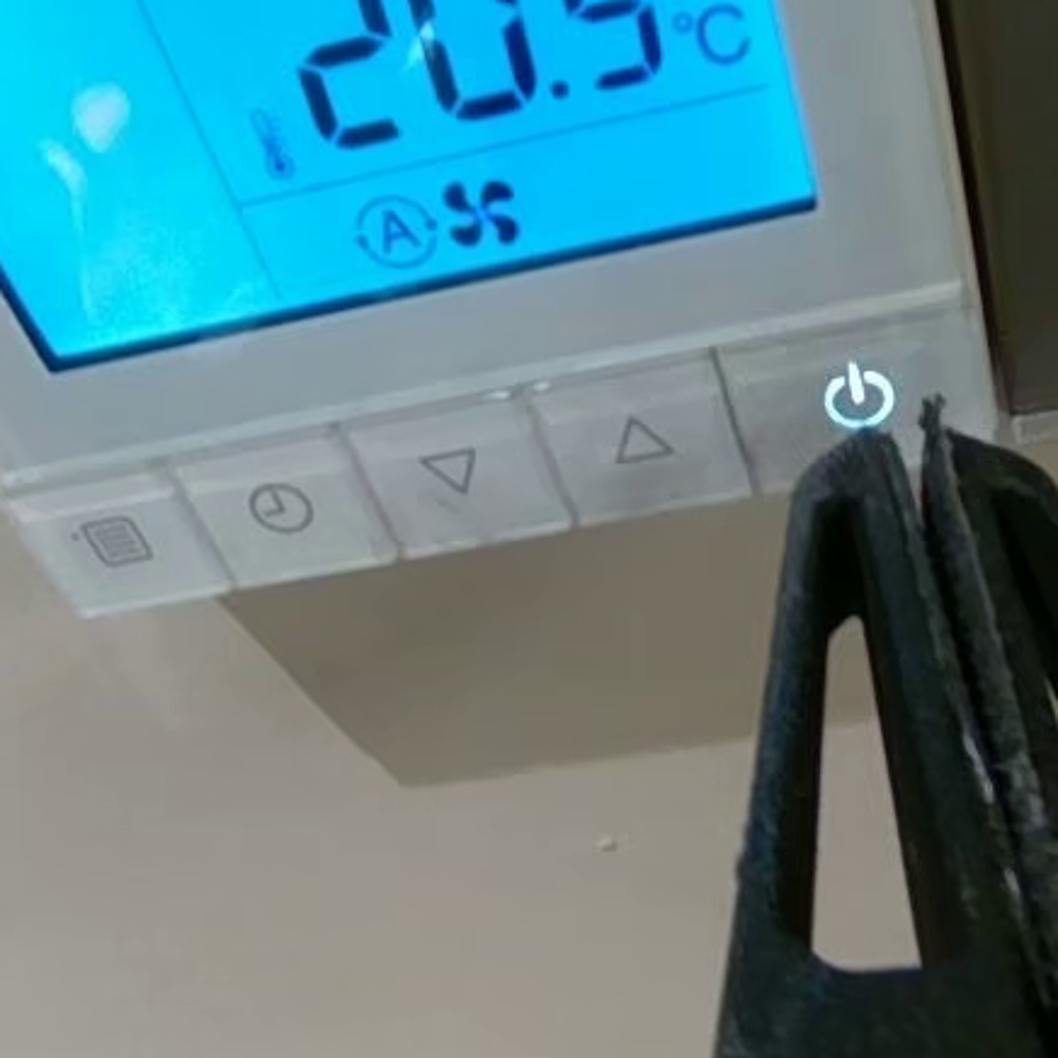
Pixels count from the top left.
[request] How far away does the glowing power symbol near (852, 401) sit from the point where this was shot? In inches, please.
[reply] 5.0 in
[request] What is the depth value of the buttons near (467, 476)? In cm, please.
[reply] 13.5 cm
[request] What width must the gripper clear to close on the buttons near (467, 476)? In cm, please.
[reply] 1.6 cm
